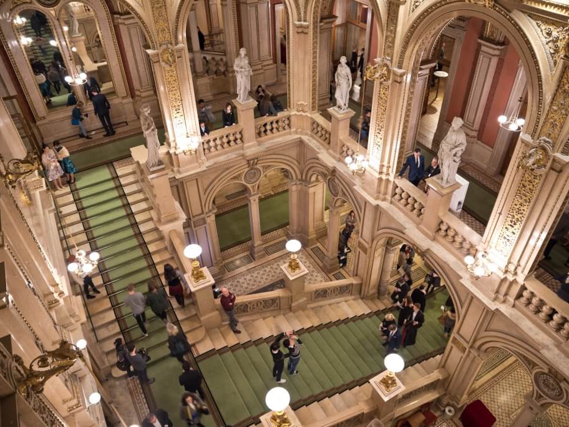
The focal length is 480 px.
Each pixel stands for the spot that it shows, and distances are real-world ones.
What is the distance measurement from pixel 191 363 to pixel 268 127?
574 cm

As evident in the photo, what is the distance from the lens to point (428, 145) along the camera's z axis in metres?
13.5

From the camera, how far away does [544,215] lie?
6877mm

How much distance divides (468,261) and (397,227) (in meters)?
2.00

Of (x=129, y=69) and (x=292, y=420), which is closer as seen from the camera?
(x=292, y=420)

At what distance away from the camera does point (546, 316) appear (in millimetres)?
7304

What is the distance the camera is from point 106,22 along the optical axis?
12216 mm

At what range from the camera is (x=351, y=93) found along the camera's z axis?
49.7ft

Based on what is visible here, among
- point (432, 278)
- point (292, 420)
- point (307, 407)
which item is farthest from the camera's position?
point (432, 278)

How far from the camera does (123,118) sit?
44.6ft

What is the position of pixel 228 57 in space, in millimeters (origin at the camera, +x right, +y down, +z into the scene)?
(-1688, -4683, 14310)

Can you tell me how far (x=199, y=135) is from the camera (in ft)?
35.5

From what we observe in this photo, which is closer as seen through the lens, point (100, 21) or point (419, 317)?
point (419, 317)

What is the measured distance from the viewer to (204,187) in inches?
460

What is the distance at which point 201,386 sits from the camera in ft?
28.8

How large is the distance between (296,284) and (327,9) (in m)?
6.99

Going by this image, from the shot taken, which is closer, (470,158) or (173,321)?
(173,321)

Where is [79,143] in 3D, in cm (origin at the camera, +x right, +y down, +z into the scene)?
(-543, -186, 1278)

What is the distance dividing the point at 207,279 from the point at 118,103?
6662mm

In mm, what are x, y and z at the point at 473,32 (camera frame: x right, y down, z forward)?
(4569, -4386, 11393)

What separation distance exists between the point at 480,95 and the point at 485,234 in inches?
208

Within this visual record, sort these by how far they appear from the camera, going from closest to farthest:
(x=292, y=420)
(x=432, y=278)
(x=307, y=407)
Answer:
(x=292, y=420) < (x=307, y=407) < (x=432, y=278)

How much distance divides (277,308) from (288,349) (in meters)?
1.30
